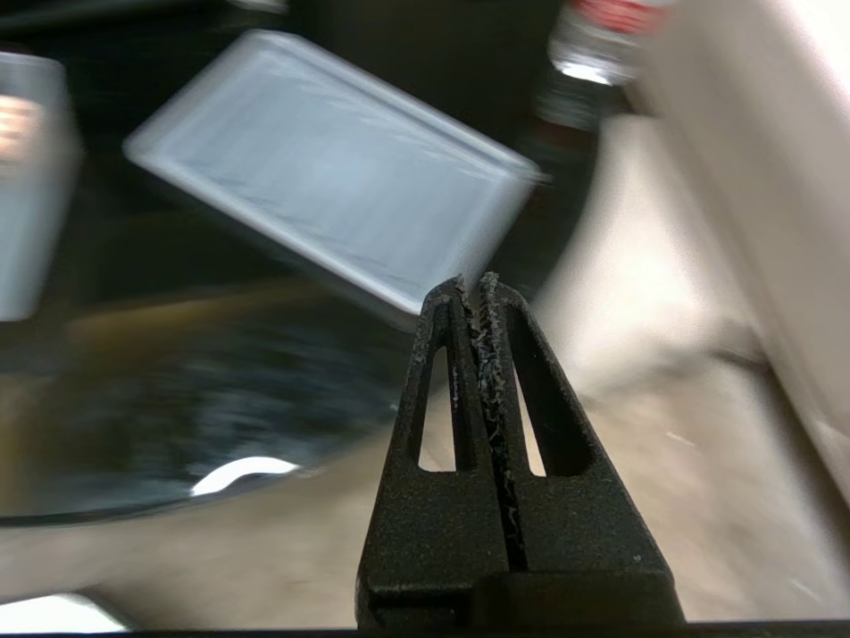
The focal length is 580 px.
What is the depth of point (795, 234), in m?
0.75
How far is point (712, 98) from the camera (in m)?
0.84
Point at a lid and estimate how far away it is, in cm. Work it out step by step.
Pixel: (330, 177)
Opposite edges: (195, 78), (488, 259)
Span in pixels = sqrt((488 - 195)**2 + (259 - 78)**2) = 344 px
Actual span ~ 30.3 cm
Depth = focal length * actual span / span in pixels = 580 * 30.3 / 344 = 51.1 cm
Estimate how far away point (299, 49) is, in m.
0.55
